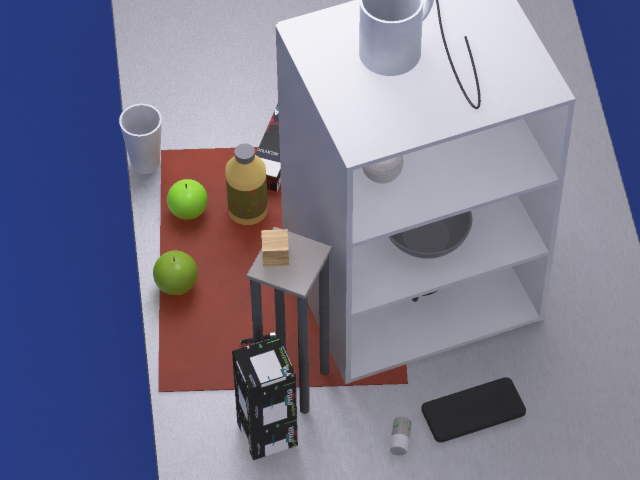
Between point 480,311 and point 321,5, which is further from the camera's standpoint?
point 321,5

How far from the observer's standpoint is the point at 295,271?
2.818 metres

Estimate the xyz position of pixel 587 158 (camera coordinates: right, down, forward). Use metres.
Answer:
(0.422, -0.129, 3.320)

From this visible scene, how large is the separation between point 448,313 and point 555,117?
44.8cm

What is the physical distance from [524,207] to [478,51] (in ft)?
1.118

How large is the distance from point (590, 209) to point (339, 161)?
69.4 cm

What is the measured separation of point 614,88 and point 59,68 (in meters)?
1.132

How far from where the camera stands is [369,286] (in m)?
2.959

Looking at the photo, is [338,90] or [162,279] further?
[162,279]

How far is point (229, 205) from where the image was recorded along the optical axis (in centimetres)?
322.9

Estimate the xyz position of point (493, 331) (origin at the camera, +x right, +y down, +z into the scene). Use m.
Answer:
(0.257, 0.135, 3.112)

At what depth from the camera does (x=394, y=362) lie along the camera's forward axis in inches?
121.30

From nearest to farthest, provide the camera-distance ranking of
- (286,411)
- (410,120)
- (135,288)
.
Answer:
(410,120) < (286,411) < (135,288)

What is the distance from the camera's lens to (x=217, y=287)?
10.411 ft

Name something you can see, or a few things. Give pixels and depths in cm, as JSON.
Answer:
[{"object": "cup", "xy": [142, 136], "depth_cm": 321.7}, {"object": "phone", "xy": [473, 409], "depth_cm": 303.5}]

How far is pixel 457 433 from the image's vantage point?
301.1cm

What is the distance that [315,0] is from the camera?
3525 mm

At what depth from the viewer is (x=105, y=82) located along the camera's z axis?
168.63 inches
